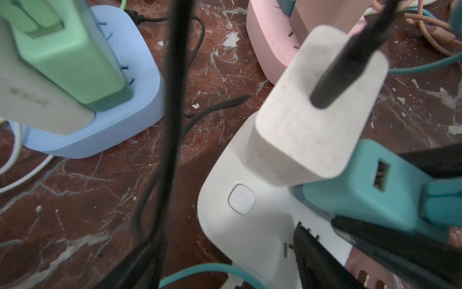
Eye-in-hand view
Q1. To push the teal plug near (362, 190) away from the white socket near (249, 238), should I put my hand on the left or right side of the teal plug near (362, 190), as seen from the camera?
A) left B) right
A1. A)

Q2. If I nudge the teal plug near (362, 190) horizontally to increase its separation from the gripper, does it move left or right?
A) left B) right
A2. B)

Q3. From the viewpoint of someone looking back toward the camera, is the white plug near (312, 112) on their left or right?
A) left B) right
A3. A)

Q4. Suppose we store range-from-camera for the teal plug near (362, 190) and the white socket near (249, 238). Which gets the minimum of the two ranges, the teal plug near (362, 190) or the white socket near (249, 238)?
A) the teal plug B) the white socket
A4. A)

